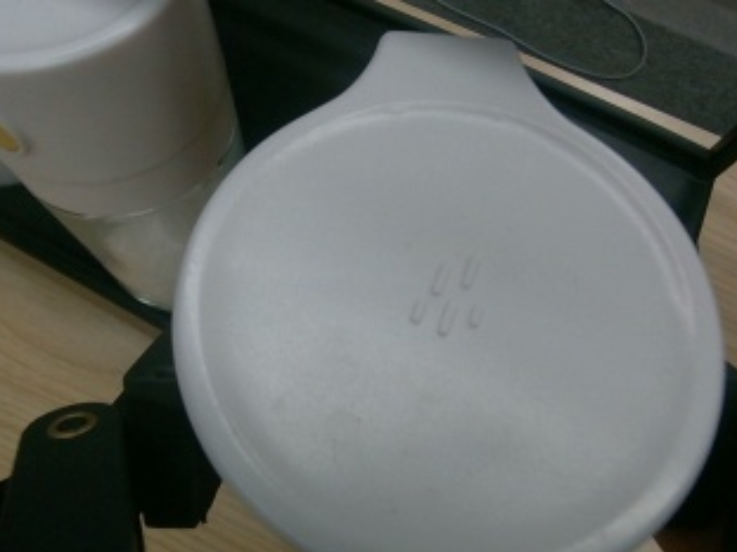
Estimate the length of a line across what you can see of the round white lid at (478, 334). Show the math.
Real size ≈ 7.3 cm
Edge pixels: (174, 334), (719, 334)
Size in pixels = 719 − 174 = 545 px
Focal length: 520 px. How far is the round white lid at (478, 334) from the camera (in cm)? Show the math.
Distance from the camera = focal length × real size ÷ size in pixels = 520 × 7.3 ÷ 545 = 7.0 cm
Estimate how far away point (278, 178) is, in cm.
7.7
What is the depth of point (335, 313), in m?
0.070
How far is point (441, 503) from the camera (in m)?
0.061
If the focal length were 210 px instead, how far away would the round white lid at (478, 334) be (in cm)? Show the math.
Distance from the camera = focal length × real size ÷ size in pixels = 210 × 7.3 ÷ 545 = 2.8 cm
